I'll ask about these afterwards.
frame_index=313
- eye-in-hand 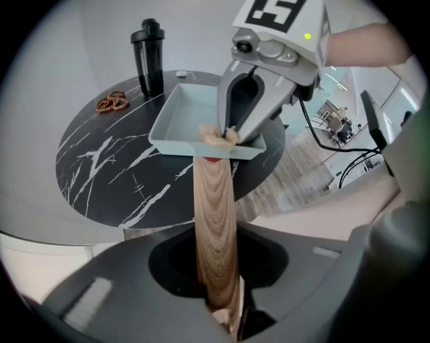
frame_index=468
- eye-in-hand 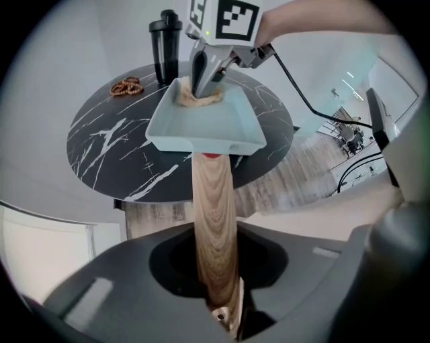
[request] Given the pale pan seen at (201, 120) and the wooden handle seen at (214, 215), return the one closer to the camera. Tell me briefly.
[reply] The wooden handle is closest.
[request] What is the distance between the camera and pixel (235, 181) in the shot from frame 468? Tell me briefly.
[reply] It's about 13.7 cm away.
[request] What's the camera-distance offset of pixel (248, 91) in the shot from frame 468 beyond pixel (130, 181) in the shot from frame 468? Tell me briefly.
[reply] Around 17.7 cm deeper.
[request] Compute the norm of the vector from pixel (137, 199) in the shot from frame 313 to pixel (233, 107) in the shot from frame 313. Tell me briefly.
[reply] 17.7 cm or so.
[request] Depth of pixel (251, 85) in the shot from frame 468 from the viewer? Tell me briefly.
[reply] It's 33.2 cm away.
